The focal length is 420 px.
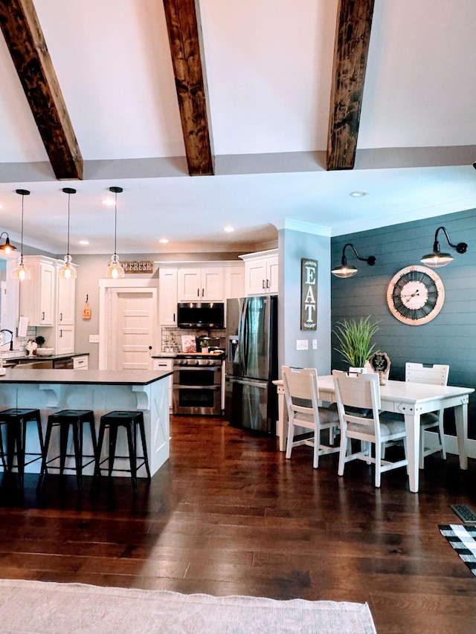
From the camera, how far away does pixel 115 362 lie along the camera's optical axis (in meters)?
7.35

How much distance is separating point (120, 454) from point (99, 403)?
496mm

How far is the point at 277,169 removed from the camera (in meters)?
3.60

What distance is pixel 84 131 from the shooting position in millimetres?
3553

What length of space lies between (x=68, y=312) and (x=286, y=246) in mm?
3952

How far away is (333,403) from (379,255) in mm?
1956

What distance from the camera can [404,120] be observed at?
3.30 metres

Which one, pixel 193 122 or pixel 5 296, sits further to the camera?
pixel 5 296

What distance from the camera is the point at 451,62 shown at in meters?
2.94

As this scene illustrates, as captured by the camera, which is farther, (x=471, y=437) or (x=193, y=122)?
(x=471, y=437)

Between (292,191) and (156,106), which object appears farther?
(292,191)

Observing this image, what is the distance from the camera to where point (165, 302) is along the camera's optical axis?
689cm

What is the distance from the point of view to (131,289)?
7297mm

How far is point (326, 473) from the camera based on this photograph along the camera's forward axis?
3.91 metres

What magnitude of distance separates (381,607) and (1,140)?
4.28m

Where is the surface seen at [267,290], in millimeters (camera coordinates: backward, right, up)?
(-5773, 400, 354)

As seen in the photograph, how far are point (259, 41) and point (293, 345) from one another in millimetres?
3306

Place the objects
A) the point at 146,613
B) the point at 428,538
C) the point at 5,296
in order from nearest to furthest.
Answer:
the point at 146,613
the point at 428,538
the point at 5,296

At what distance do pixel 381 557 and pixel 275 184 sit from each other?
3.01 meters

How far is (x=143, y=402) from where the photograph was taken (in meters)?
3.72

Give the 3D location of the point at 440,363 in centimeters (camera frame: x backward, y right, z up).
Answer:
(-468, 224, -52)

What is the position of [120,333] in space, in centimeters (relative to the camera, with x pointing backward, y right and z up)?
(-742, -205, -29)

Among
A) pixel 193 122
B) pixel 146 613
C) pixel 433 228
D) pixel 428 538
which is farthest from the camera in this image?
pixel 433 228
